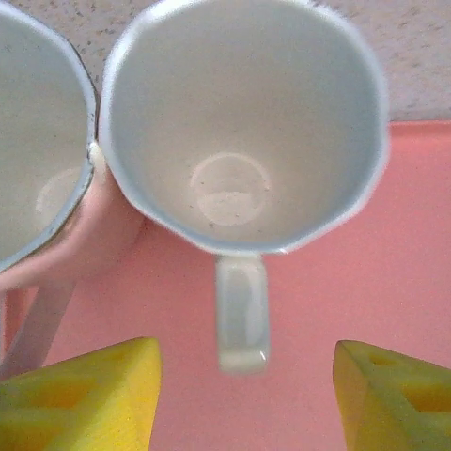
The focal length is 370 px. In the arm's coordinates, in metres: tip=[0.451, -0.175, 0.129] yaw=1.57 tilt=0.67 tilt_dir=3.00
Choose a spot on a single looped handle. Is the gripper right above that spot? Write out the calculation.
Single looped handle: pixel (242, 315)
Going straight down, the gripper lands at: (242, 353)
Offset right in the picture ≈ 0.000 m
Offset up in the picture ≈ 0.010 m
Picture right, in the arm's axes = (cos(yaw), sin(yaw)) = (cos(1.57), sin(1.57)) = (0.001, 1.000)
Picture up, in the arm's axes = (-sin(yaw), cos(yaw)) = (-1.000, 0.001)
Move = offset right × picture right + offset up × picture up = 0.000 × (0.001, 1.000) + 0.010 × (-1.000, 0.001) = (-0.010, 0.000) m
Goal = tip + move = (0.451, -0.175) + (-0.010, 0.000) = (0.441, -0.175) m
Length of the move = √((-0.010)² + 0.000²) = 0.010 m
Lined up (within 0.02 m)? 0.010 < 0.02, so yes
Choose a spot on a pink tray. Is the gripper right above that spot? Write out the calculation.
Pink tray: pixel (448, 272)
Going straight down, the gripper lands at: (242, 353)
Offset right in the picture ≈ 0.130 m
Offset up in the picture ≈ 0.029 m
Picture right, in the arm's axes = (cos(yaw), sin(yaw)) = (cos(1.57), sin(1.57)) = (0.001, 1.000)
Picture up, in the arm's axes = (-sin(yaw), cos(yaw)) = (-1.000, 0.001)
Move = offset right × picture right + offset up × picture up = 0.130 × (0.001, 1.000) + 0.029 × (-1.000, 0.001) = (-0.029, 0.130) m
Goal = tip + move = (0.451, -0.175) + (-0.029, 0.130) = (0.422, -0.045) m
Length of the move = √((-0.029)² + 0.130²) = 0.133 m
Lined up (within 0.02 m)? 0.133 ≥ 0.02, so no
